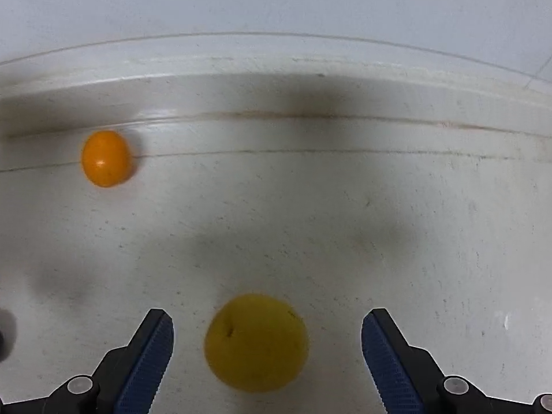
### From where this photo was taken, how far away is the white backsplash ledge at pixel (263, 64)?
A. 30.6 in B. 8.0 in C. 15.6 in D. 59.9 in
B

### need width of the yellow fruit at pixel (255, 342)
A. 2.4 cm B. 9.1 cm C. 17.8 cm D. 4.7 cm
D

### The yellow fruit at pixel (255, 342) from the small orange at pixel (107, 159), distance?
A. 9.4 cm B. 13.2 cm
B

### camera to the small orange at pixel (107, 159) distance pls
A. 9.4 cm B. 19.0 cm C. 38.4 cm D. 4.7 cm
B

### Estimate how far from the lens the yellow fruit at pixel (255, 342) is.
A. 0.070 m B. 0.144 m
B

